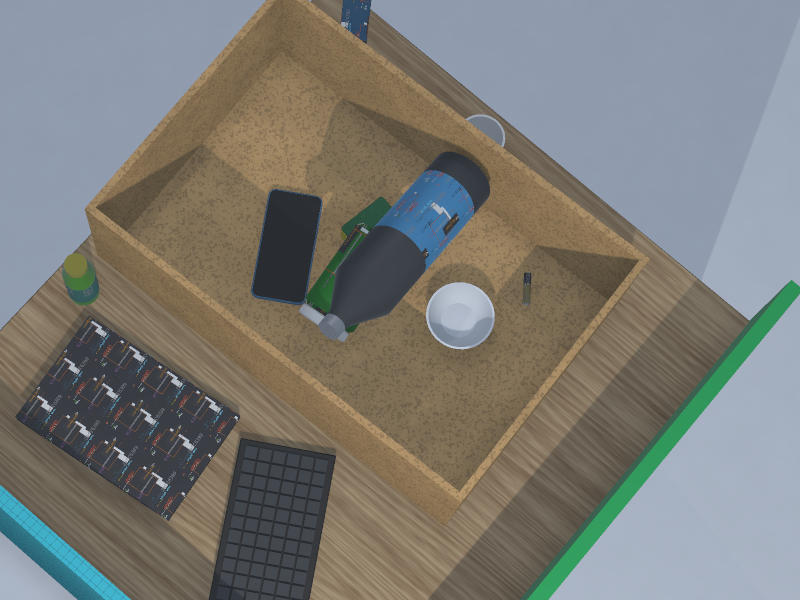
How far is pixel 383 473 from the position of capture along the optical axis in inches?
104.25

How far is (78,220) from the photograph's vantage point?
12.087ft

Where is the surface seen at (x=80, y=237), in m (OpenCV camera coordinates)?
(-0.588, -0.115, 3.677)

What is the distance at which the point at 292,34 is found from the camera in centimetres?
272.8

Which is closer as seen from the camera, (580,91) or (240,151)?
(240,151)

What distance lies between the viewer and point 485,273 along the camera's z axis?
276.0 cm

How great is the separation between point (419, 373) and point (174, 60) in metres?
1.275

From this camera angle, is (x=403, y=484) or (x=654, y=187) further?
(x=654, y=187)

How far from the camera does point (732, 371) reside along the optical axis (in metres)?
2.551

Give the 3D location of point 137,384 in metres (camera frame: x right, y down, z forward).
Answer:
(-0.351, 0.113, 2.672)

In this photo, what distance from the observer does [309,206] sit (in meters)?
2.757

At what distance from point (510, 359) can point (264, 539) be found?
417mm

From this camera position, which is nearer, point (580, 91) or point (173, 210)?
point (173, 210)

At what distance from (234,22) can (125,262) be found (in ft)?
4.142

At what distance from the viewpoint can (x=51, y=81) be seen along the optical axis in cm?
374.7

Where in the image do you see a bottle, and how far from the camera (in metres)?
(405, 242), 2.549 metres

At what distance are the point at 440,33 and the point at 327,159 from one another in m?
1.104

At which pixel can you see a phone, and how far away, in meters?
(286,247), 2.740 meters

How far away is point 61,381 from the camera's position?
2666 mm
